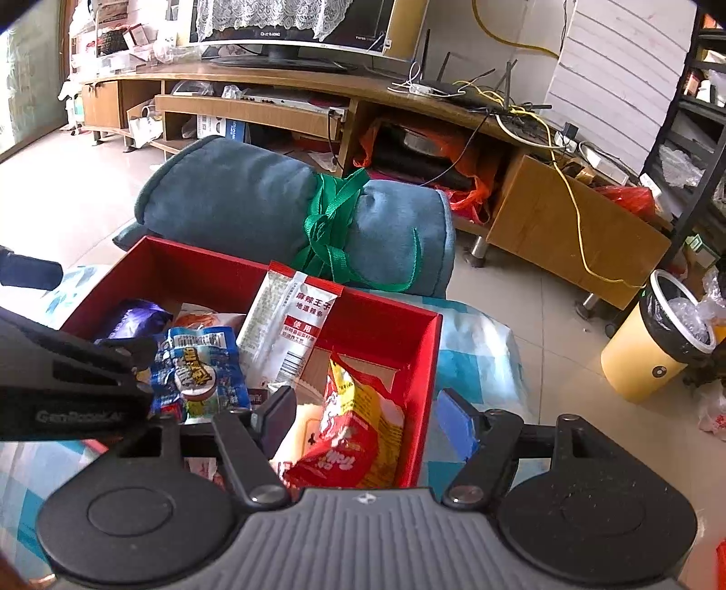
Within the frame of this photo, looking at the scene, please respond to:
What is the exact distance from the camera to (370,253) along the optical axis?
13.37 inches

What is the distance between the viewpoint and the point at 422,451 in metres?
0.176

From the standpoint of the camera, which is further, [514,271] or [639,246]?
[514,271]

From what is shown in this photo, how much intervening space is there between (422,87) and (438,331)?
0.717 m

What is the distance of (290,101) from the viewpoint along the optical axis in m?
0.694

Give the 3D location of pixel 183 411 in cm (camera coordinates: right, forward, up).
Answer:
(-12.0, 19.3, -6.3)

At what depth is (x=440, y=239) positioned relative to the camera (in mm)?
353

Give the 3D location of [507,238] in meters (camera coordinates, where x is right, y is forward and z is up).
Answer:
(0.328, 0.727, 0.177)

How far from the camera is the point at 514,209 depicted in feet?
2.212

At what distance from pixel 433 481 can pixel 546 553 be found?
213mm

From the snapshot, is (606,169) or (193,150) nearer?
(193,150)

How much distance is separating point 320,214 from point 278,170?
105mm

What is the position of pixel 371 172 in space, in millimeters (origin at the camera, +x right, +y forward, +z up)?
(14, 777, 347)

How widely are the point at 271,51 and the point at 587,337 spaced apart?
133.0cm

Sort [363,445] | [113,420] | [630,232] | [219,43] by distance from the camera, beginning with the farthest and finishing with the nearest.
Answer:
[219,43], [630,232], [363,445], [113,420]

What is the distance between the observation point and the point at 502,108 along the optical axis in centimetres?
67.2

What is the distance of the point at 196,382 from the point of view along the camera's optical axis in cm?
20.2

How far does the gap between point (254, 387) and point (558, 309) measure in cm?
88.7

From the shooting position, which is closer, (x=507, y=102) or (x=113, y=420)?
(x=113, y=420)

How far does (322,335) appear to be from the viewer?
28.6 cm

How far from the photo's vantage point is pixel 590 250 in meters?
0.632

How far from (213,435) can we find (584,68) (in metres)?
1.149

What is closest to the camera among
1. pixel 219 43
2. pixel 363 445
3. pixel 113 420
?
pixel 113 420
